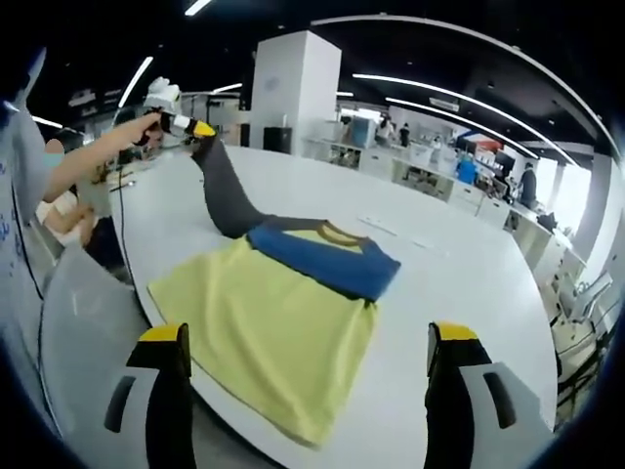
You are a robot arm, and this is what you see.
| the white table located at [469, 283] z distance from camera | 38.4cm |
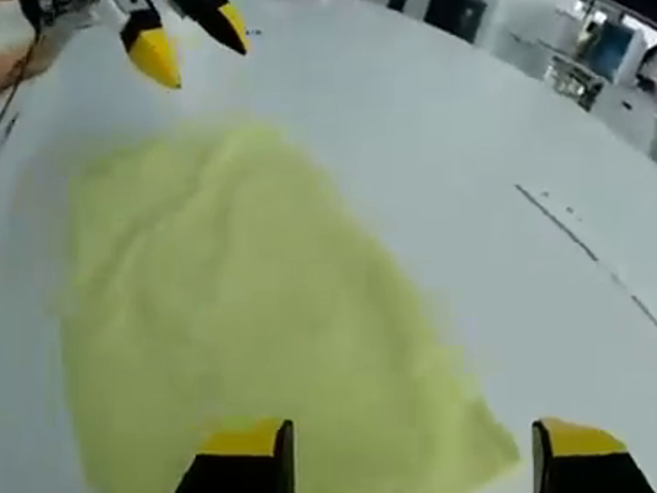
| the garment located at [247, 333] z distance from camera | 20.9cm |
